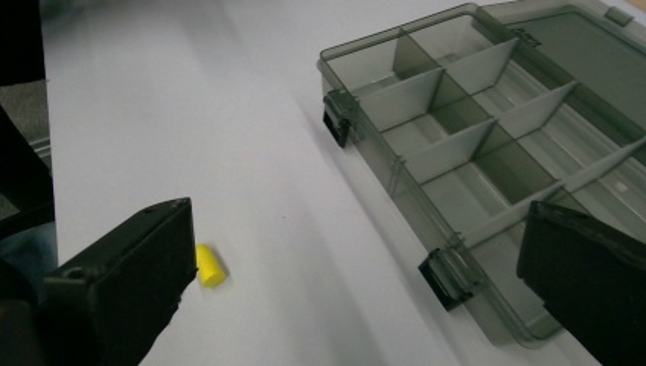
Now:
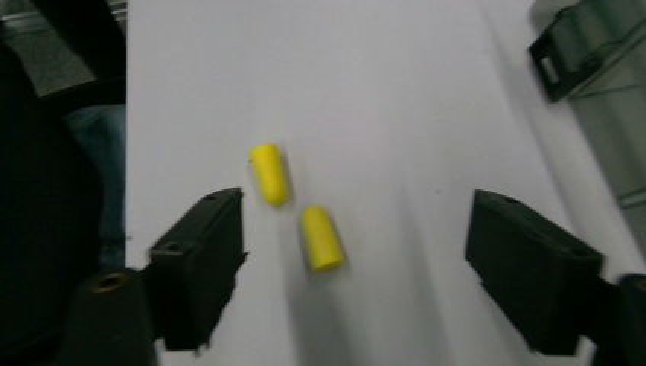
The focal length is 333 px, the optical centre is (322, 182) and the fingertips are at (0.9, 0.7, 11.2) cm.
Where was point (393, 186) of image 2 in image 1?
[254, 220]
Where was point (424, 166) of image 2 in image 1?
[273, 203]
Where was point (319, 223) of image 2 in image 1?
[203, 253]
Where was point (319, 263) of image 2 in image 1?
[205, 278]
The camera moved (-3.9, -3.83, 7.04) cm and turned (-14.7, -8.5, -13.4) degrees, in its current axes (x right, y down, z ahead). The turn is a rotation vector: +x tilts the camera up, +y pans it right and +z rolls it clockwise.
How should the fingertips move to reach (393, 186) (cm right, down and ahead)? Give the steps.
Match in image 1: (254, 220)
Lens distortion: small
Without the rotation = (254, 220) rotated by (14.7, 8.5, 13.4) degrees = (307, 124)
Parallax in x = 307 - 393 = -86 px
Pixels from centre = 307 - 322 = -15 px
Depth = (focal length × move right - pixels from centre × move ahead) / parallax = (333 × (-3.9) - (-15) × 7.04) / (-86) = (-1298.7 - (-105.6)) / (-86) = -1193.1 / (-86) = 13.9 cm
Right of the camera = (x - centre x) × depth / focal length = (393 - 322) × 13.9 / 333 = 3.0 cm
Down from the camera = (y - centre y) × depth / focal length = (186 - 182) × 13.9 / 333 = 0.2 cm
Offset = (right, down, depth) - fingertips = (3.0, 0.2, 13.9) - (0.9, 0.7, 11.2) = (2.1, -0.5, 2.7) cm
Between the fingers? no
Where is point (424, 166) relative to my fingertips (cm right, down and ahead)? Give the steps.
Match in image 1: (273, 203)
Lens distortion: small
Without the rotation = (273, 203) rotated by (14.7, 8.5, 13.4) degrees = (329, 111)
Parallax in x = 329 - 424 = -95 px
Pixels from centre = 329 - 322 = 7 px
Depth = (focal length × move right - pixels from centre × move ahead) / parallax = (333 × (-3.9) - 7 × 7.04) / (-95) = (-1298.7 - 49.28) / (-95) = -1347.98 / (-95) = 14.2 cm
Right of the camera = (x - centre x) × depth / focal length = (424 - 322) × 14.2 / 333 = 4.3 cm
Down from the camera = (y - centre y) × depth / focal length = (166 - 182) × 14.2 / 333 = -0.7 cm
Offset = (right, down, depth) - fingertips = (4.3, -0.7, 14.2) - (0.9, 0.7, 11.2) = (3.4, -1.4, 3.0) cm
Between the fingers? no
